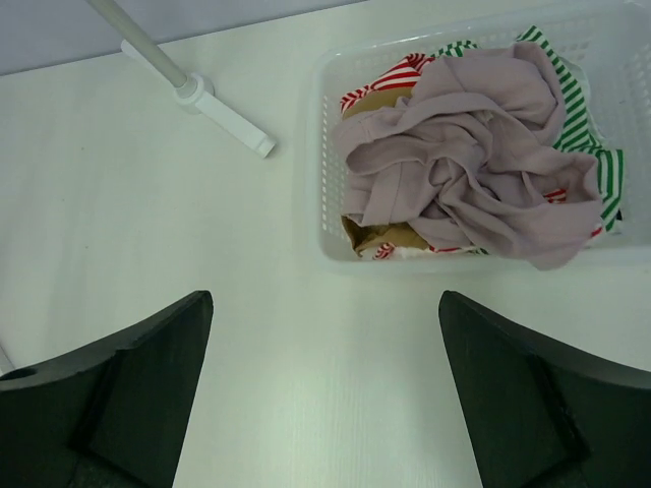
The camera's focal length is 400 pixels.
### tool tip to the white basket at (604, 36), distance please
(in inches) Digits only.
17.7

